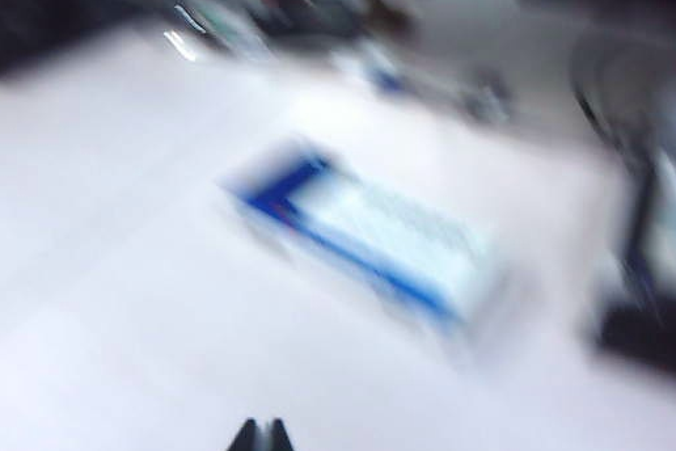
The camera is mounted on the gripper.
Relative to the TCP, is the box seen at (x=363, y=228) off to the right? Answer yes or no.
Yes.
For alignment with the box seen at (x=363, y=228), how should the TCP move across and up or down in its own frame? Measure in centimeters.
3.5 cm right / 15.3 cm down.
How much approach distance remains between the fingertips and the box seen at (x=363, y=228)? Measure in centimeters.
27.6 cm.
